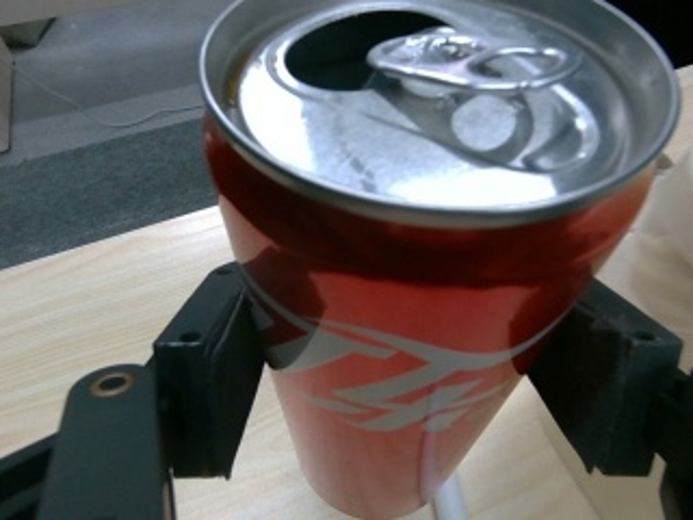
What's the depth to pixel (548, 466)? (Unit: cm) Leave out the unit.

21.4

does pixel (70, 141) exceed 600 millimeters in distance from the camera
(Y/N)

Y

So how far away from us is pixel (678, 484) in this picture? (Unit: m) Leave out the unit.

0.063

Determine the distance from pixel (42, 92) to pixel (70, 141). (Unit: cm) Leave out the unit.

33.1

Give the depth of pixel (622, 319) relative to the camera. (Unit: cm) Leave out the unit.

7.3

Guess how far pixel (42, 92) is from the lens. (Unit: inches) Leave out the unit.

62.4

